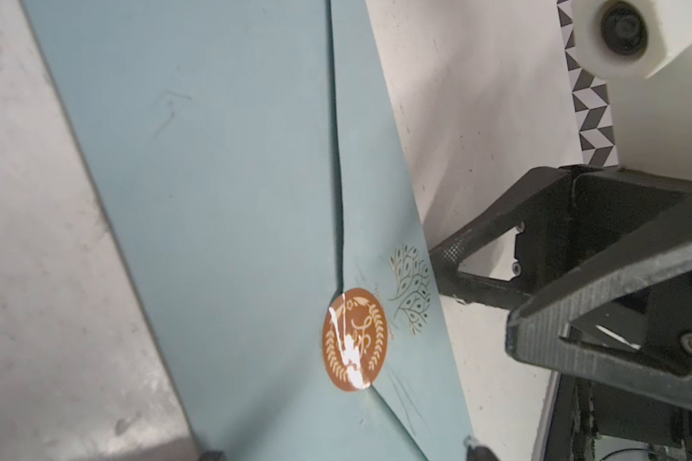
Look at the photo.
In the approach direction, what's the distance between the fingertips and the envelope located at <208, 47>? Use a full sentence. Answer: Along the gripper's pointing direction, the envelope located at <208, 47> lies ahead of the fingertips by 5.0 cm.
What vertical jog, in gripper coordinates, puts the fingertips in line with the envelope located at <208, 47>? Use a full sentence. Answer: The up/down offset of the envelope located at <208, 47> from the tool axis, in the tool frame, is 7.5 cm up.
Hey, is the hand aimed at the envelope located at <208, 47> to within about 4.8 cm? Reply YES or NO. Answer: NO
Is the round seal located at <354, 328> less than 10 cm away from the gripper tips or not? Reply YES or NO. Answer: YES
